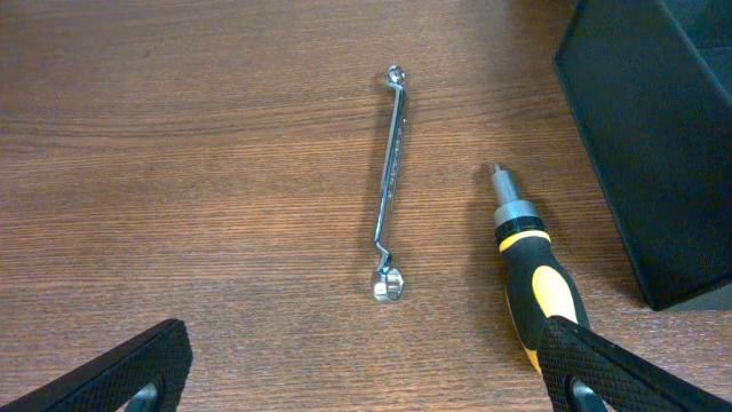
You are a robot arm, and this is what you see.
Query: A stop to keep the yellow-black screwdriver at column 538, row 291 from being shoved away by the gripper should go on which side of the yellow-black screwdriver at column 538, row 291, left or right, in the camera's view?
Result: right
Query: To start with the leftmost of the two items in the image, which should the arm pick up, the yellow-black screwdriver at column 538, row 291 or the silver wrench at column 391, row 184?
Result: the silver wrench
